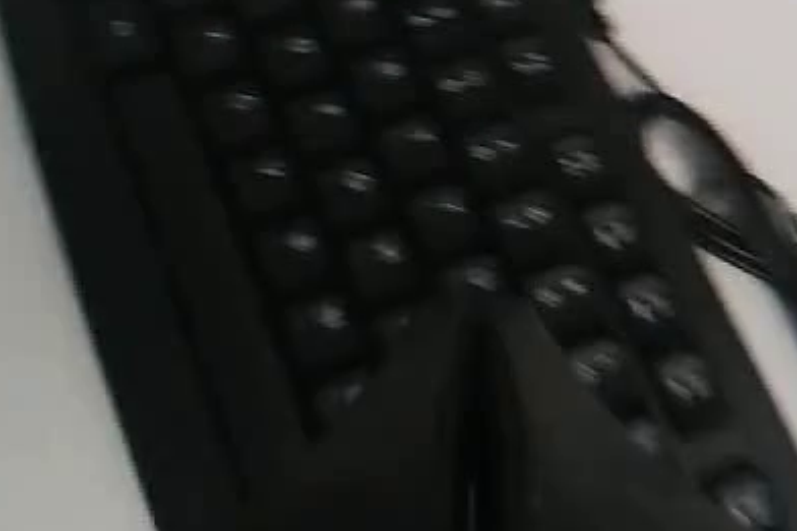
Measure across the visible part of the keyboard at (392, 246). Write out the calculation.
Real size ≈ 14.2 cm
Opposite edges: (108, 382), (635, 131)
Size in the image = √((635 - 108)² + (382 - 131)²) = 584 px
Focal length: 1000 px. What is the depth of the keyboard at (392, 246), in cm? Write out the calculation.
Distance from the camera = focal length × real size / size in the image = 1000 × 14.2 / 584 = 24.3 cm
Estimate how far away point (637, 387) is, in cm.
23.7
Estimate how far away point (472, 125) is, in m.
0.255
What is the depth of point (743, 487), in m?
0.233
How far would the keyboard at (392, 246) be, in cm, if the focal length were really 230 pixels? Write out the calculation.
Distance from the camera = focal length × real size / size in the image = 230 × 14.2 / 584 = 5.6 cm
